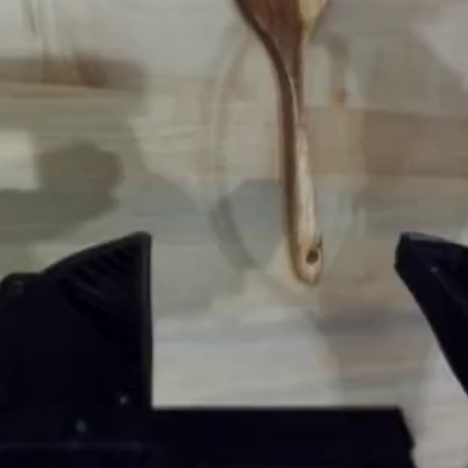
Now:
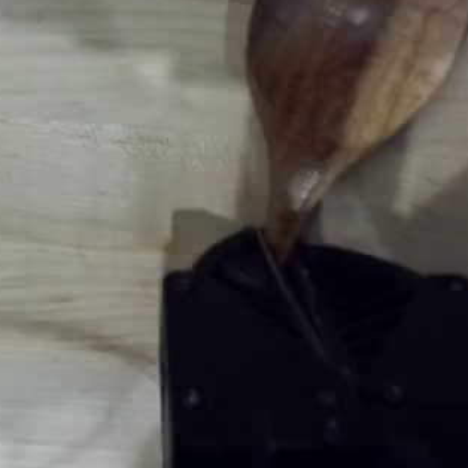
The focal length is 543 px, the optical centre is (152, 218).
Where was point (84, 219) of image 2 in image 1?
[202, 79]
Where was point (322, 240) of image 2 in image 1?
hidden
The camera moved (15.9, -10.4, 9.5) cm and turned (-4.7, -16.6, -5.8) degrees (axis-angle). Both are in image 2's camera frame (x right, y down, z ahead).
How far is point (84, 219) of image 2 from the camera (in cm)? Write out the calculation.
In image 1: (202, 79)
Lens distortion: small
Corrected for the turn = (202, 79) rotated by (4.7, 16.6, 5.8) degrees = (392, 32)
Parallax in x = 392 - 84 = 308 px
Pixels from centre = 392 - 152 = 240 px
Depth = (focal length × move right - pixels from centre × move ahead) / parallax = (543 × 15.9 - 240 × 9.5) / 308 = (8633.7 - 2280) / 308 = 6353.7 / 308 = 20.6 cm
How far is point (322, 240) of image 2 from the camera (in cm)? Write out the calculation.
In image 1: hidden, so can't triangulate
Depth ≈ 20.9 cm
